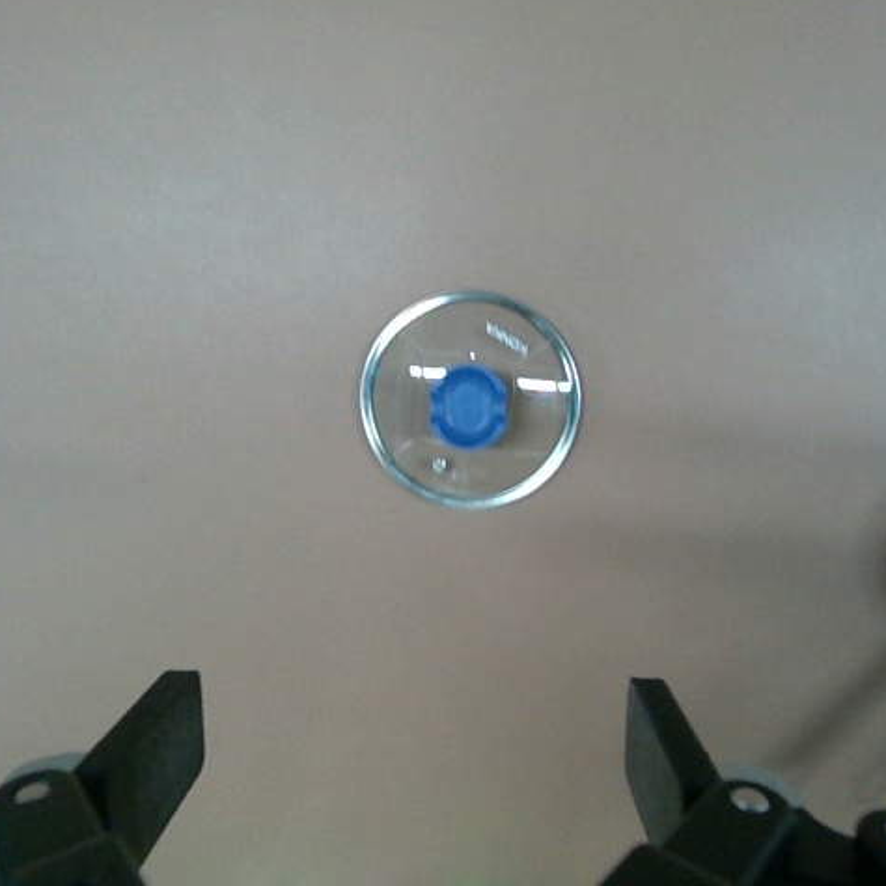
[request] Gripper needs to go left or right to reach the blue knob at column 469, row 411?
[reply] Right.
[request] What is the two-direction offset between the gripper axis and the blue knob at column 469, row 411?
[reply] Right by 1.5cm / up by 5.7cm.
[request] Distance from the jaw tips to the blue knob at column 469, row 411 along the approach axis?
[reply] 33.5cm.
